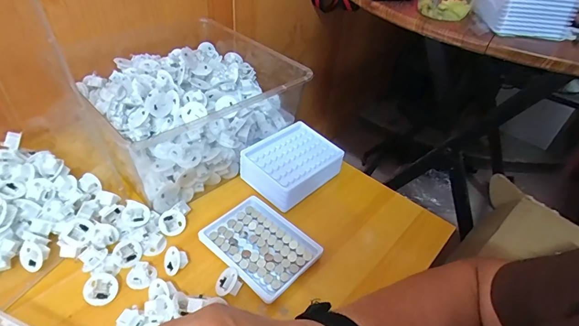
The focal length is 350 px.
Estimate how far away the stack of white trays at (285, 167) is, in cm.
54.0
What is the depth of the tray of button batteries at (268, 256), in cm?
44.6
